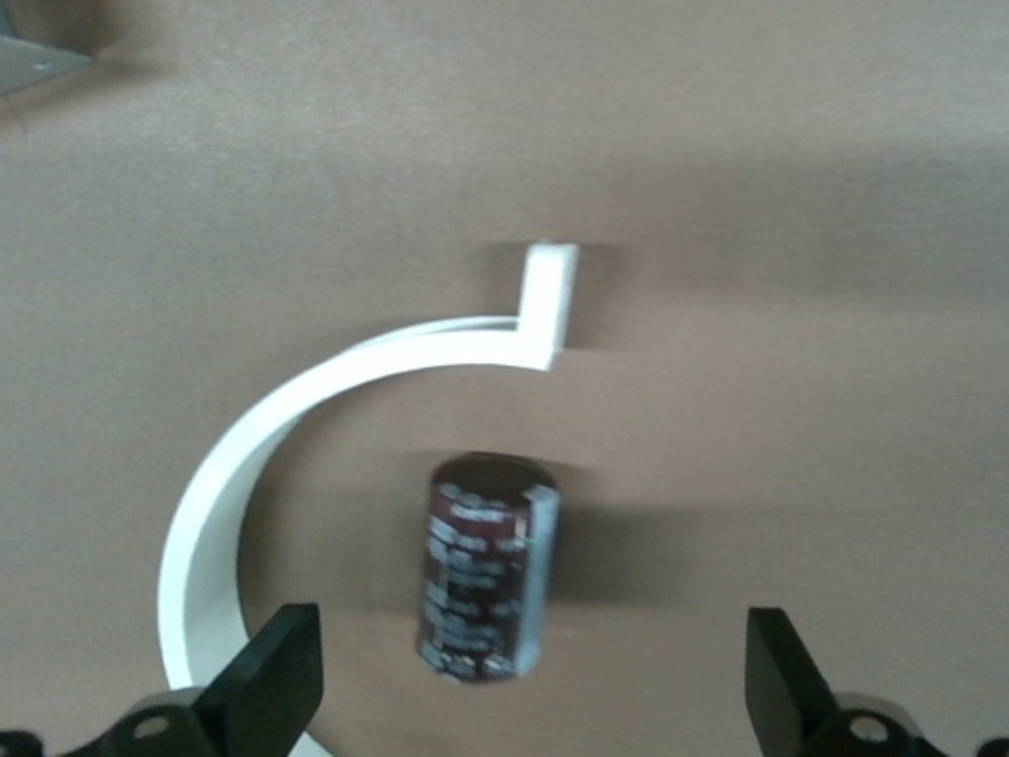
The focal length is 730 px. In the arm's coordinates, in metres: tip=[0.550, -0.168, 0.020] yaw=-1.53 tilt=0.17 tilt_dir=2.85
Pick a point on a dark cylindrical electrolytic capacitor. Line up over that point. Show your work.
Dark cylindrical electrolytic capacitor: pixel (483, 567)
Spot straight below the gripper: (534, 637)
Offset right in the image ≈ -0.010 m
Offset up in the image ≈ 0.020 m
Image right, in the arm's axes = (cos(yaw), sin(yaw)) = (cos(-1.53), sin(-1.53)) = (0.041, -0.999)
Image up, in the arm's axes = (-sin(yaw), cos(yaw)) = (0.999, 0.041)
Move = offset right × image right + offset up × image up = -0.010 × (0.041, -0.999) + 0.020 × (0.999, 0.041) = (0.020, 0.011) m
New position = tip + move = (0.550, -0.168) + (0.020, 0.011) = (0.570, -0.157) m
Distance to move = √(0.020² + 0.011²) = 0.023 m
Already lined up (within 0.02 m)? 0.023 ≥ 0.02, so no
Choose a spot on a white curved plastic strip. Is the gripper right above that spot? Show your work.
White curved plastic strip: pixel (219, 478)
Spot straight below the gripper: (534, 637)
Offset right in the image ≈ -0.069 m
Offset up in the image ≈ 0.040 m
Image right, in the arm's axes = (cos(yaw), sin(yaw)) = (cos(-1.53), sin(-1.53)) = (0.041, -0.999)
Image up, in the arm's axes = (-sin(yaw), cos(yaw)) = (0.999, 0.041)
Move = offset right × image right + offset up × image up = -0.069 × (0.041, -0.999) + 0.040 × (0.999, 0.041) = (0.037, 0.071) m
New position = tip + move = (0.550, -0.168) + (0.037, 0.071) = (0.587, -0.097) m
Distance to move = √(0.037² + 0.071²) = 0.080 m
Lined up (within 0.02 m)? 0.080 ≥ 0.02, so no
